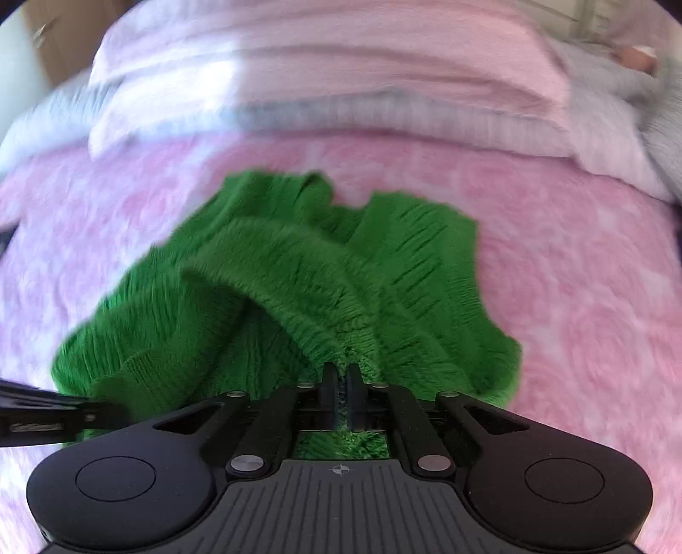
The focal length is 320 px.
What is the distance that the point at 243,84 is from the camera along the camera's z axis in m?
0.336

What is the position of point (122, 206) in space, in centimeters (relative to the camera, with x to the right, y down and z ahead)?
(-31.1, -12.1, 35.3)

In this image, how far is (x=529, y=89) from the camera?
0.266 m

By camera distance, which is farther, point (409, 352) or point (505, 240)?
point (505, 240)

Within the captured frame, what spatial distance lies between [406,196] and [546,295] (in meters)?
0.180

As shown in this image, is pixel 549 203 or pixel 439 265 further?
pixel 549 203

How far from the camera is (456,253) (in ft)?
0.920

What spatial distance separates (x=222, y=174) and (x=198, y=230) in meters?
0.109

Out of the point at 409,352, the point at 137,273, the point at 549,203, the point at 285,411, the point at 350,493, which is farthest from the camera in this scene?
the point at 549,203

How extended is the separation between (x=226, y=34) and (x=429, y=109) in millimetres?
281

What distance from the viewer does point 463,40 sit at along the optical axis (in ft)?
0.810

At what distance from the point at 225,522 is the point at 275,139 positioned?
0.450 meters

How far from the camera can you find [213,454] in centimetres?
6.1

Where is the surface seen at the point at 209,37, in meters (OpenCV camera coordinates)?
(-0.183, -0.342, 0.292)

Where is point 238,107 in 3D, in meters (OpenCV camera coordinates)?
(-0.146, -0.255, 0.365)

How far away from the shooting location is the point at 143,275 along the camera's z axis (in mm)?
265

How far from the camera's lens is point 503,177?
1.167ft

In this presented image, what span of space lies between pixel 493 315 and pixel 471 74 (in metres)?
0.263

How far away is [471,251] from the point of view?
285 mm

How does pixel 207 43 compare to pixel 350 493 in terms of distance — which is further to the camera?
pixel 207 43

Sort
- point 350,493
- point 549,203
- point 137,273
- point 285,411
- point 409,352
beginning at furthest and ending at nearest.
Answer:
point 549,203 → point 137,273 → point 409,352 → point 285,411 → point 350,493

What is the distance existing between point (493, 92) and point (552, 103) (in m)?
0.081

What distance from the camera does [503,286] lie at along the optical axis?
0.924 ft
